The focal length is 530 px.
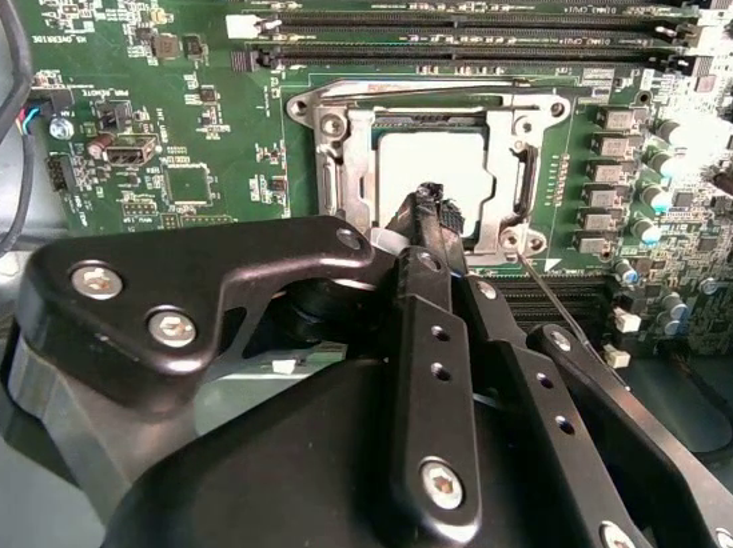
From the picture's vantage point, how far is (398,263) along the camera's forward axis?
121 mm

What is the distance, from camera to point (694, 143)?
0.640 ft

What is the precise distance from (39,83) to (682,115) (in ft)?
0.77

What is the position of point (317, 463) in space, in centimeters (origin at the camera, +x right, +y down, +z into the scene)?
(-0.6, 2.5, 6.9)

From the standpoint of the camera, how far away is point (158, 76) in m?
0.18

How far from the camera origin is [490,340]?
10.4 cm

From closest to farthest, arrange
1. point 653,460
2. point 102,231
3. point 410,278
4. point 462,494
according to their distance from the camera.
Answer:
point 462,494
point 653,460
point 410,278
point 102,231

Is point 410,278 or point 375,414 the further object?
point 410,278

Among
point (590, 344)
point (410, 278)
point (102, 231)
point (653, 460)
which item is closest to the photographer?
point (653, 460)

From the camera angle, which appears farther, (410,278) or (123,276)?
(410,278)

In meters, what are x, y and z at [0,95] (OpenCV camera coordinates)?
(-0.139, -0.068, 0.201)

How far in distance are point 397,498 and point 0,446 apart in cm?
21.5

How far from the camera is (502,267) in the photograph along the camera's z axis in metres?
0.22

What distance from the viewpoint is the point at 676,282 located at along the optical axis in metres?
0.23

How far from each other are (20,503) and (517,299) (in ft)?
0.67

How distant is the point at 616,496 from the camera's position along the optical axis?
0.07 meters

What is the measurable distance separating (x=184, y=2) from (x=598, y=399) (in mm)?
170

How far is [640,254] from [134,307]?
0.686 feet

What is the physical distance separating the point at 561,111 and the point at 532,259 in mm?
63

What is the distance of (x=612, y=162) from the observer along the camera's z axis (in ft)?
0.64

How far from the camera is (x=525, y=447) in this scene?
0.08 meters

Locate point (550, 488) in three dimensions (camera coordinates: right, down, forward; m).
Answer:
(0.025, 0.029, 0.072)
